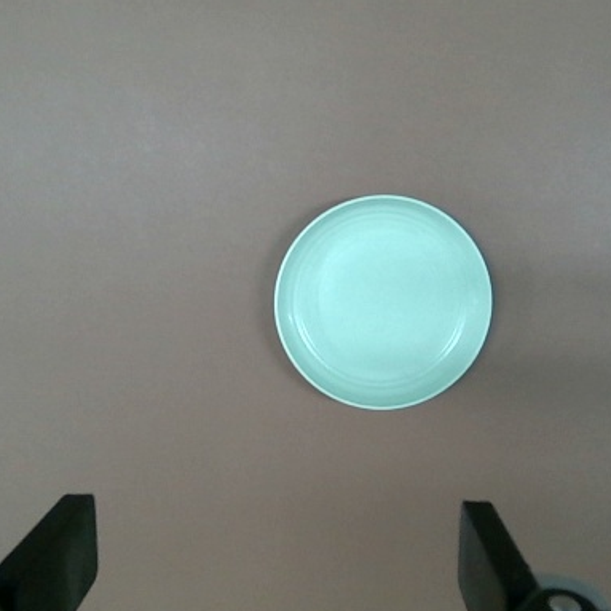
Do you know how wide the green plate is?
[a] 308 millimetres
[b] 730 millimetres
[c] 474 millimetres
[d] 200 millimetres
[d]
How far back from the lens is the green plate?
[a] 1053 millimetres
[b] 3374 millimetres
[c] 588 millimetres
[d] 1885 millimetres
[c]
